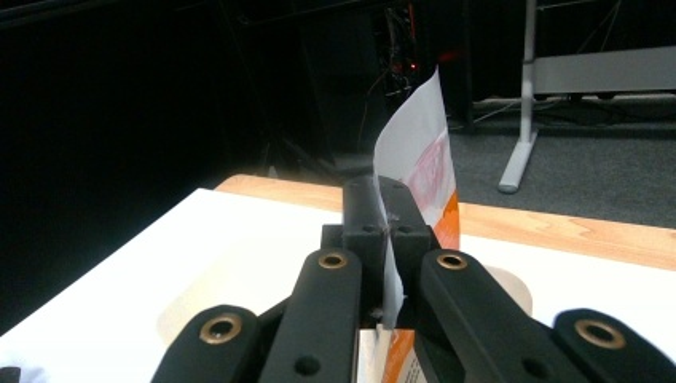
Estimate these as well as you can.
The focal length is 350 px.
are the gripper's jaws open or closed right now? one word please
closed
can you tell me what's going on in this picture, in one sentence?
a black robot gripper is pinching a thin white, pink and orange packet-like item above a table with a white top and a wooden edge.
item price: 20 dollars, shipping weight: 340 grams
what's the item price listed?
the item price is 20 dollars.
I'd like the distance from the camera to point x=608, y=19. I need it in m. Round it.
roughly 1.38 m
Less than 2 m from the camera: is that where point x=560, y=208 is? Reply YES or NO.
YES
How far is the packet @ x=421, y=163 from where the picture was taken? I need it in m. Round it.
roughly 0.14 m
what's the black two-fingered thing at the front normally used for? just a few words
gripping and picking up objects
